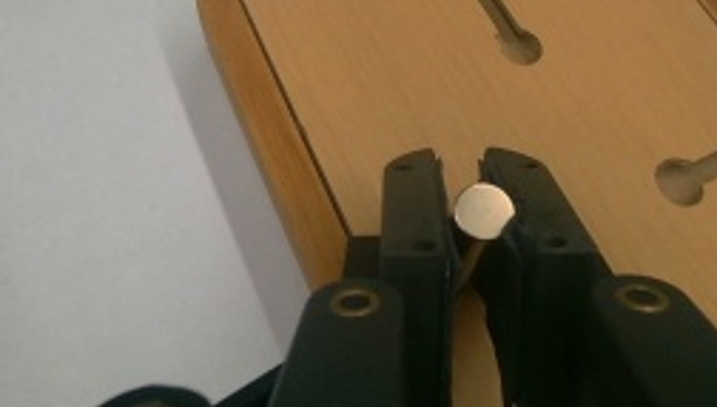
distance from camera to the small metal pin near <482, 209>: 0.081 m.
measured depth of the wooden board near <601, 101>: 0.131 m.
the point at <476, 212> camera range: 0.081 m.
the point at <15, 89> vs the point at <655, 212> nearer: The point at <655, 212>.
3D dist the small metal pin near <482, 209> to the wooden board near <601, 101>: 0.067 m.
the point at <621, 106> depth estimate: 0.131 m.
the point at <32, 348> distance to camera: 0.126 m.
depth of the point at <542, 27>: 0.138 m.
